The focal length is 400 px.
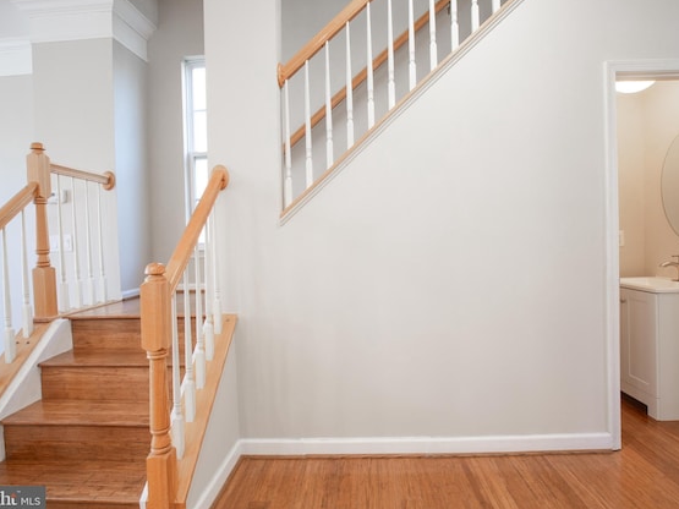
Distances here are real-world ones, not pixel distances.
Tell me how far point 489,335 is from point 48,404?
234cm

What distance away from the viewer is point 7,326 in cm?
212

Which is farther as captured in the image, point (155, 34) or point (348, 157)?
point (155, 34)

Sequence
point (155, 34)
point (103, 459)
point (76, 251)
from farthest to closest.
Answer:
point (155, 34)
point (76, 251)
point (103, 459)

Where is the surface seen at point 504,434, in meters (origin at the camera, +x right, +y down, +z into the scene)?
(0.92, 1.00, 2.18)

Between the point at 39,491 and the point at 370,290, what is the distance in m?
1.63

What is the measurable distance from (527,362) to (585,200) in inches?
37.5

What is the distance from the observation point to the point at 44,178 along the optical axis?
2.42 metres

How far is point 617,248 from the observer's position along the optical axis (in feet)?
7.07

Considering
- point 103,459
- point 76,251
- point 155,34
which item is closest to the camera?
point 103,459

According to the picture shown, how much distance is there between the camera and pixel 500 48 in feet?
7.09

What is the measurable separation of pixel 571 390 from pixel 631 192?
2.01 metres

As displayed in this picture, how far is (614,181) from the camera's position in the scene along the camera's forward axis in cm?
215

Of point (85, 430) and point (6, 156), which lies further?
point (6, 156)

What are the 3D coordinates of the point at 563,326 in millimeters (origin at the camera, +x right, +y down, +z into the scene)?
(1241, 396, 2168)

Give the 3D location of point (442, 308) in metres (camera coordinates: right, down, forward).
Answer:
(0.57, 0.30, 2.18)

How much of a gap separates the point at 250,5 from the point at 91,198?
1957 millimetres

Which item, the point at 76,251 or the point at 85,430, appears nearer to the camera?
the point at 85,430

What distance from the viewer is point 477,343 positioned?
2.18 meters

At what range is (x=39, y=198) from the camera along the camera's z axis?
242 centimetres

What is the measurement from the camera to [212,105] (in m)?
2.23

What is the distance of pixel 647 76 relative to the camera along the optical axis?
2184mm

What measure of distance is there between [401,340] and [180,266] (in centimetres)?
122
